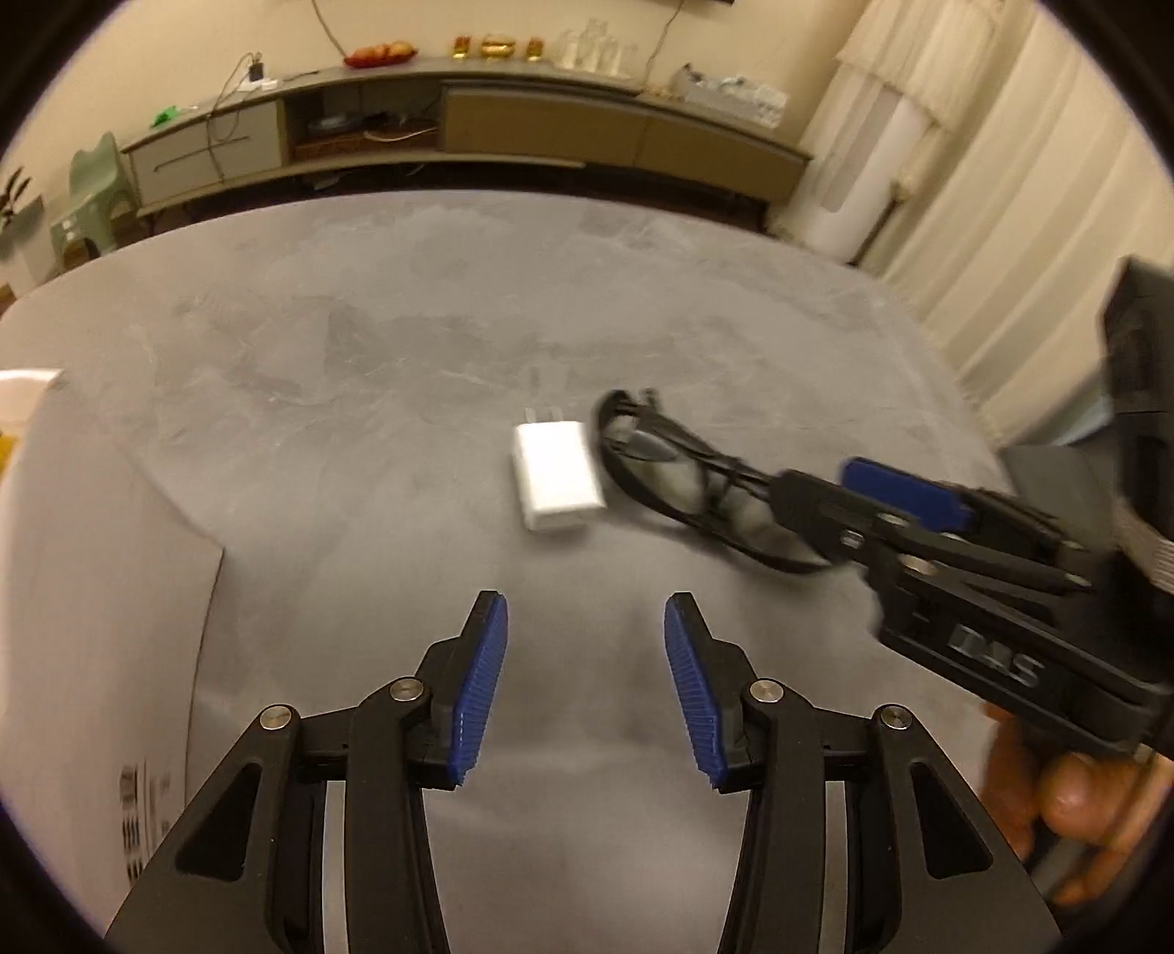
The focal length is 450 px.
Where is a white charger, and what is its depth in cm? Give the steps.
Position in the image: (557, 478)
Edge pixels: (549, 422), (566, 527)
Span in pixels = √((566 - 549)² + (527 - 422)²) = 106 px
Actual span ≈ 4.7 cm
Depth = focal length · actual span / span in pixels = 450 · 4.7 / 106 = 20.0 cm
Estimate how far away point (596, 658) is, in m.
0.174
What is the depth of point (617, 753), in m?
0.155
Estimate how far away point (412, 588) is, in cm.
17.2
